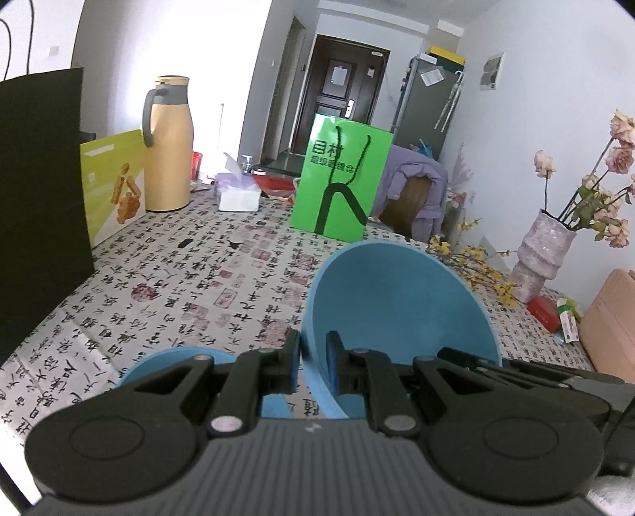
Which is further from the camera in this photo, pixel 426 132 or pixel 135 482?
pixel 426 132

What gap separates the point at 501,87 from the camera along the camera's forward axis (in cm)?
164.4

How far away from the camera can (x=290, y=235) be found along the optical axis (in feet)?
2.311

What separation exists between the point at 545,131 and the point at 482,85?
4.018 feet

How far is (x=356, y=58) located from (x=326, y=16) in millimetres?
944

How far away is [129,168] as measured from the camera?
20.40 inches

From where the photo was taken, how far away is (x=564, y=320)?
0.573 m

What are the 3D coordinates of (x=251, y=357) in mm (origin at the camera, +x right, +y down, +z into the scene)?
(-21, 31, 94)

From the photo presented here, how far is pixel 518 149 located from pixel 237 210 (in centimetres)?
172.5

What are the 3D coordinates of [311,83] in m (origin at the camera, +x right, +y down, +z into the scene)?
(-0.053, -3.099, 4.428)

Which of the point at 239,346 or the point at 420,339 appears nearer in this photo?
the point at 420,339

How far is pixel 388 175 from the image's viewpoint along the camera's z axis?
1324 mm

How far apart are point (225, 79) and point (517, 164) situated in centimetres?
270.2

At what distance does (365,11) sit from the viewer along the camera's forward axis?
3355mm

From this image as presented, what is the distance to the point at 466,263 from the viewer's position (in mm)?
733

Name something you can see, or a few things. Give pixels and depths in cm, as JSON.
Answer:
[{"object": "dark door", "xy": [339, 95], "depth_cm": 448.9}, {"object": "grey refrigerator", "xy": [429, 103], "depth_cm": 275.6}]

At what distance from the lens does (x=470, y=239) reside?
1890 mm

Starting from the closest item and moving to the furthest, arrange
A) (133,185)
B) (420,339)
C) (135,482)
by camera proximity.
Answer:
1. (135,482)
2. (420,339)
3. (133,185)
